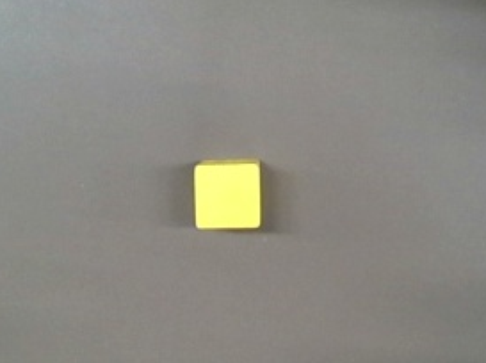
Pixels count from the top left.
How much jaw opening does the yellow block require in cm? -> 5.1
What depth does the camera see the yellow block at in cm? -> 53.1
